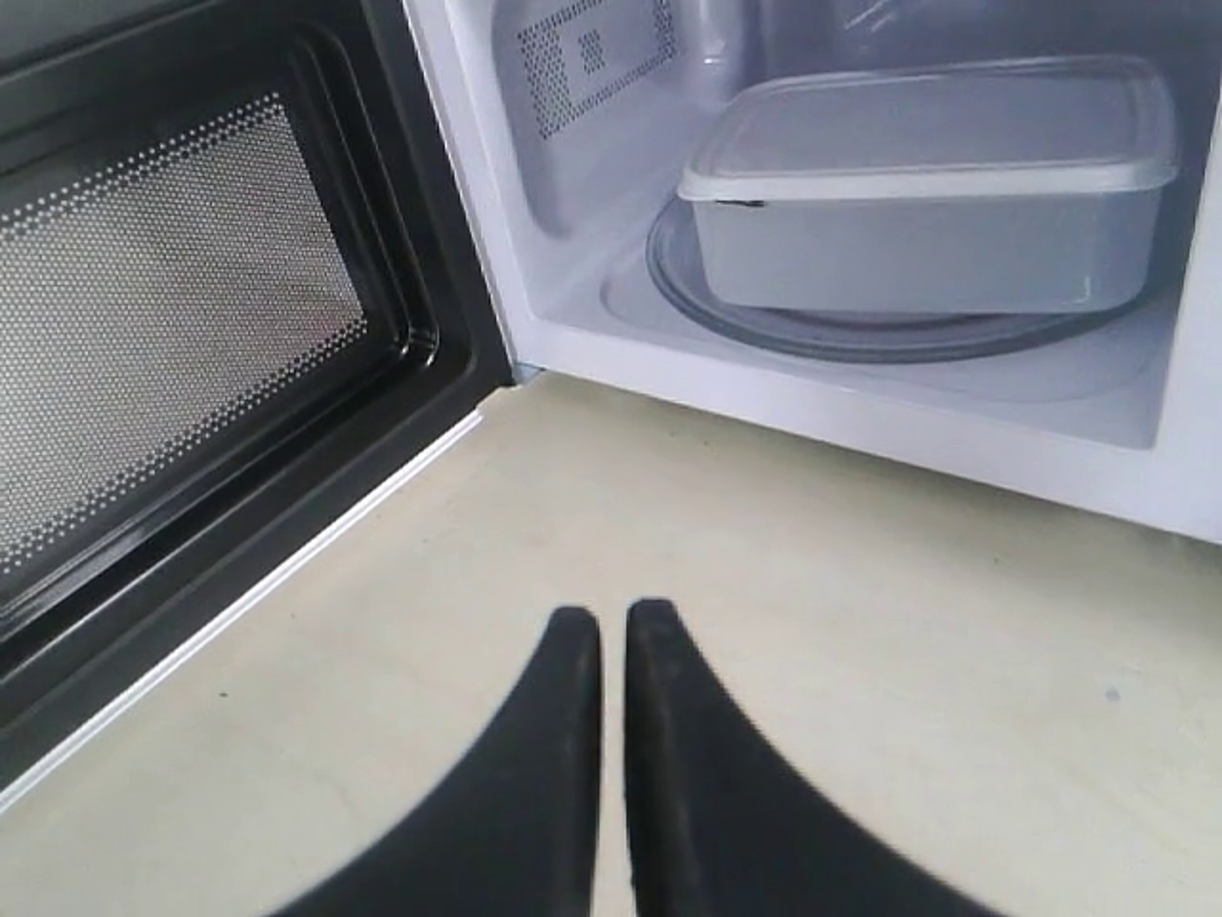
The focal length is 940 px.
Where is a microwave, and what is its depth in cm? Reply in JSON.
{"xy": [302, 224], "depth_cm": 39.9}
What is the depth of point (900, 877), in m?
0.06
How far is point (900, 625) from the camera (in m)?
0.35
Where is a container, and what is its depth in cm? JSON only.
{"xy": [995, 186], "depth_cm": 34.0}
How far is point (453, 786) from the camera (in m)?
0.08
